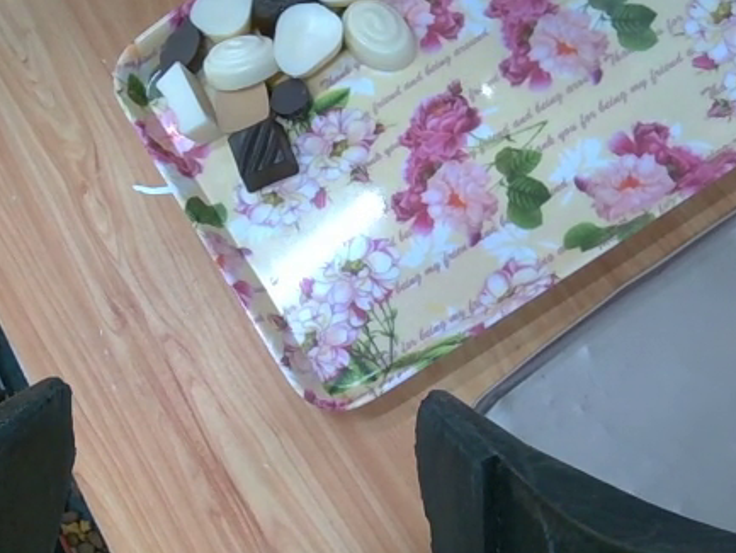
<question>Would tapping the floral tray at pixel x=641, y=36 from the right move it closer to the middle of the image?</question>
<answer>yes</answer>
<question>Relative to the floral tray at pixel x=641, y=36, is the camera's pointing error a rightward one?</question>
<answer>no</answer>
